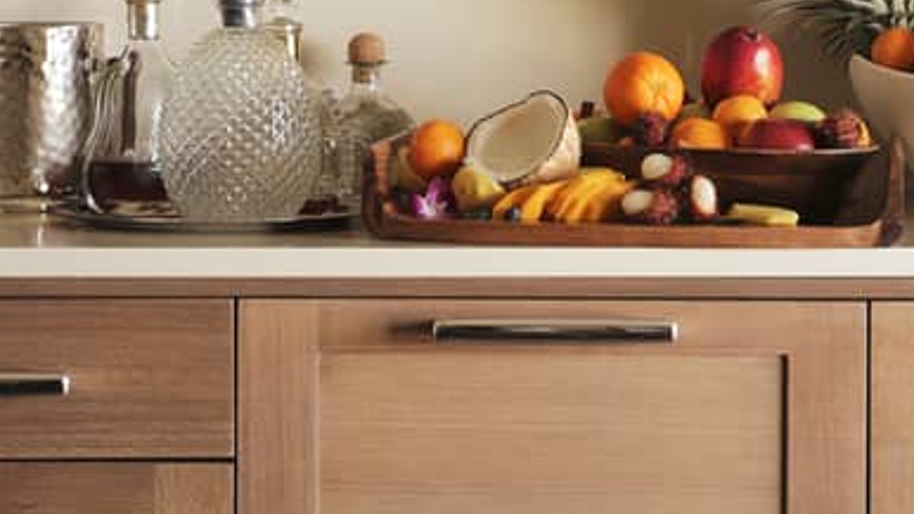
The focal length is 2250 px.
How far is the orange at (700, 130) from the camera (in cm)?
232.8
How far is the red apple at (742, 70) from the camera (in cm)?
245.7
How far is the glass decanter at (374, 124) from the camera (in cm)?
250.4
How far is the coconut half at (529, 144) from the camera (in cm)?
230.9
